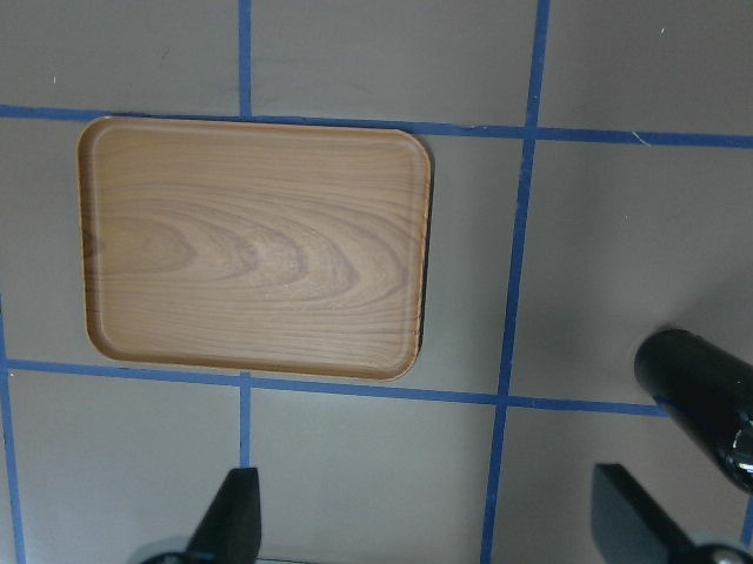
The camera is separated from the tray by 19.3 inches.
The tray has a width of 12.1 inches.
